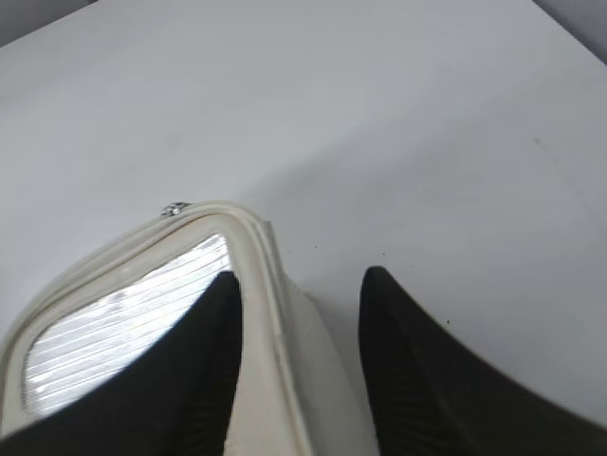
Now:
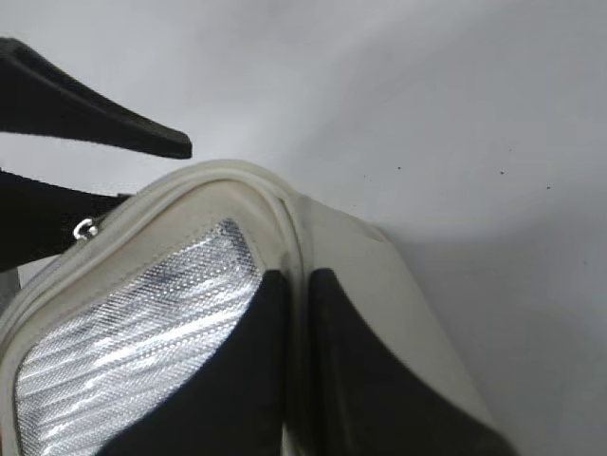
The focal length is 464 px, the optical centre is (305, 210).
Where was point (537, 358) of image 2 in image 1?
hidden
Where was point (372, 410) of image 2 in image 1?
on the gripper
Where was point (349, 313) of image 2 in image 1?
on the gripper
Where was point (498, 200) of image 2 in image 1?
hidden
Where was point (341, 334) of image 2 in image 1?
on the gripper
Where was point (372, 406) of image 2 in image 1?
on the gripper
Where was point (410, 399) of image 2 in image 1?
on the gripper
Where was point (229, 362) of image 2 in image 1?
on the gripper
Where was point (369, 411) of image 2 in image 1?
on the gripper
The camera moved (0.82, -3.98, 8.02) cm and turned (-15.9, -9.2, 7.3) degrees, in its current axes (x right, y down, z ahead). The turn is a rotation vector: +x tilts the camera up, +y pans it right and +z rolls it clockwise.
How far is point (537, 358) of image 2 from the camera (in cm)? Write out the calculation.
Match in image 1: hidden, so can't triangulate
Depth ≈ 20.8 cm
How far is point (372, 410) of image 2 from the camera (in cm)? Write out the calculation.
Match in image 1: it moves with the camera, so can't triangulate
Depth ≈ 6.4 cm
